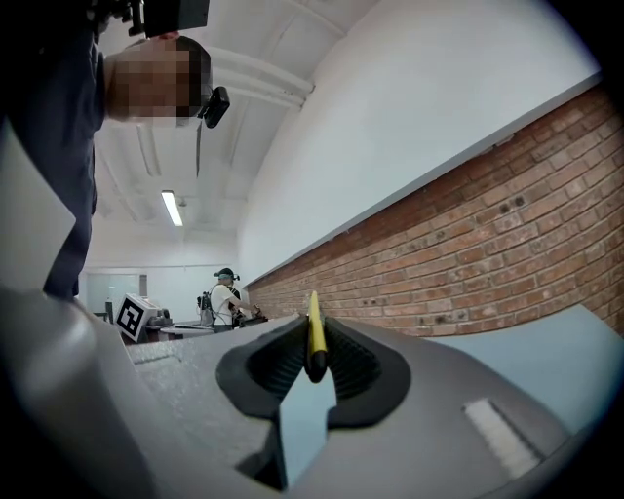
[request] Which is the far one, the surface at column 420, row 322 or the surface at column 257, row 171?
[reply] The surface at column 257, row 171
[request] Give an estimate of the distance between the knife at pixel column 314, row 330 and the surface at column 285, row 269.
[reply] 62.9 inches
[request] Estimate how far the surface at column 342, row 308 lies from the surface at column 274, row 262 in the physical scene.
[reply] 35.6 inches
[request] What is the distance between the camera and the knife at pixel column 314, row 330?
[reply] 3.9 inches
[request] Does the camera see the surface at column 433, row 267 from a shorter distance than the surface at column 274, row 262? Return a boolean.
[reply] True
